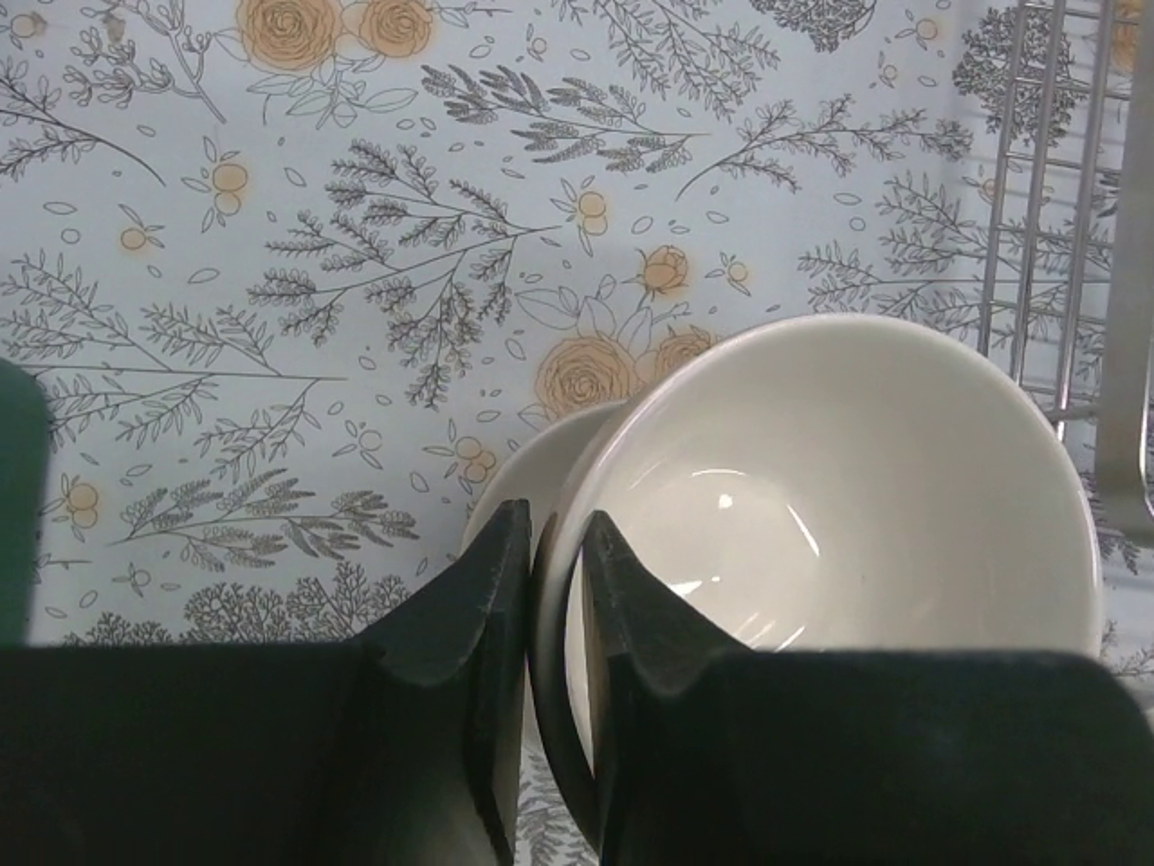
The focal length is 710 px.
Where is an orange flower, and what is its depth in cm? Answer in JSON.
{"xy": [285, 35], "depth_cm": 27.1}
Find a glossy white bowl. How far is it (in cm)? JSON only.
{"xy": [839, 479], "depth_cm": 17.4}
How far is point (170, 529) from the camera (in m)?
0.260
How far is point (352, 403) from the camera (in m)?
0.267
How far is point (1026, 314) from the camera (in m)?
0.293
